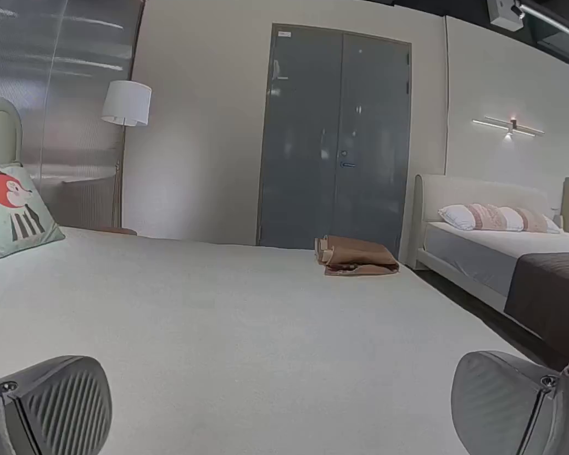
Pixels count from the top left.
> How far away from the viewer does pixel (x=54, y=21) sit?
Roughly 4.5 feet from the viewpoint.
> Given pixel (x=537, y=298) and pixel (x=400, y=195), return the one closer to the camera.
It's pixel (x=537, y=298).
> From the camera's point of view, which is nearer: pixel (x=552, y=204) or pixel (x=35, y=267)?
I'd say pixel (x=35, y=267).
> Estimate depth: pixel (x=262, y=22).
Its depth is about 8.7 feet.
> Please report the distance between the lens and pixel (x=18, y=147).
It's about 4.2 feet away.
